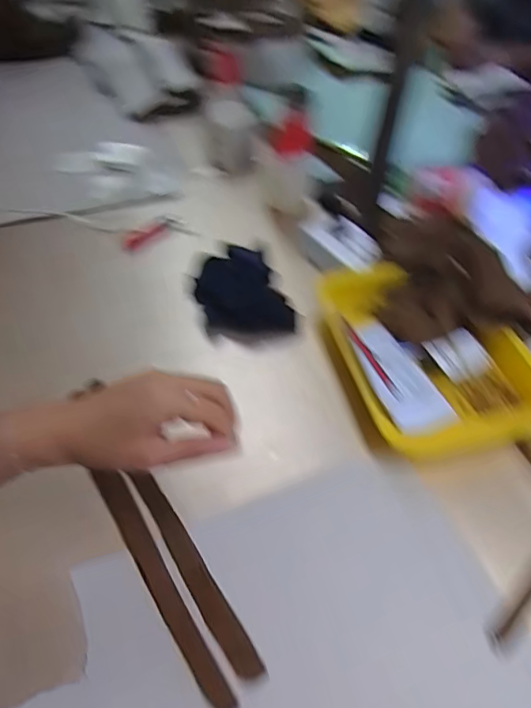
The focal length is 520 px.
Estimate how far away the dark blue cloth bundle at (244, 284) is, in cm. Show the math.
Endpoints: (193, 296), (285, 296)
Real size: about 11.5 cm
Apparent size = 285 - 193 = 92 px
Distance from the camera = focal length * real size / apparent size = 520 * 11.5 / 92 = 65.0 cm
